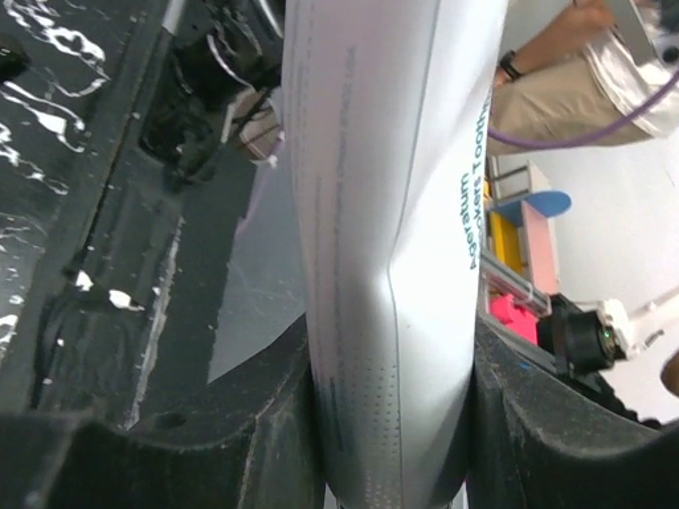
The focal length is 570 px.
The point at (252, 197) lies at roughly 0.57m from the camera.
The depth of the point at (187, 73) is 0.52m.
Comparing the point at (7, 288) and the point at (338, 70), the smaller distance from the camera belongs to the point at (338, 70).
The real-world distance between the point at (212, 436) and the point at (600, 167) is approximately 2.52m.
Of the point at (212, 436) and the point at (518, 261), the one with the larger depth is the point at (518, 261).
